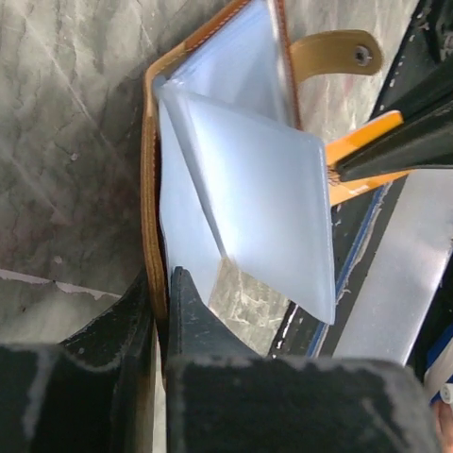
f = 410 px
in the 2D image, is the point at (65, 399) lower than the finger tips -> Yes
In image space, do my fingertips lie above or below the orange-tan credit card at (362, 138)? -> Below
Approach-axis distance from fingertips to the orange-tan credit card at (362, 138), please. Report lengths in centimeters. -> About 3.1 centimeters
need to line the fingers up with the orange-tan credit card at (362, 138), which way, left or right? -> Right
